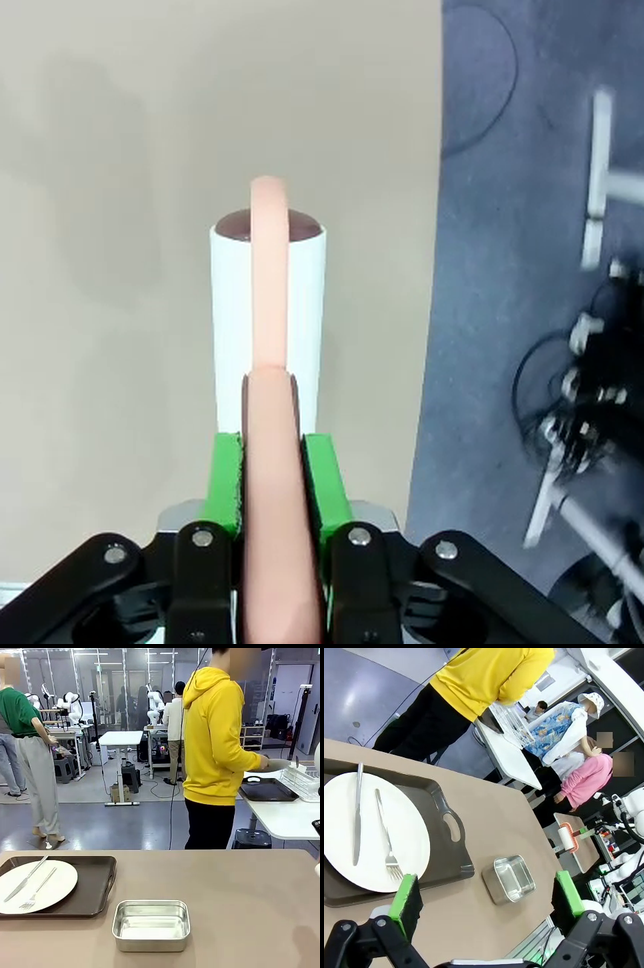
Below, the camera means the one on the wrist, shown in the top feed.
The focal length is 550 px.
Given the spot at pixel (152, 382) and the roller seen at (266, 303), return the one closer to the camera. roller seen at (266, 303)
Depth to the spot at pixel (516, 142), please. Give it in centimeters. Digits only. 128.3
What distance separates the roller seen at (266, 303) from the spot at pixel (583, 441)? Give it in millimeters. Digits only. 1705
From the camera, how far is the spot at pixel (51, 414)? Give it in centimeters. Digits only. 34.8
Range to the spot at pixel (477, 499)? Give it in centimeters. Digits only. 159.9
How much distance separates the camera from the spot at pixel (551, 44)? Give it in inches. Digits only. 48.3
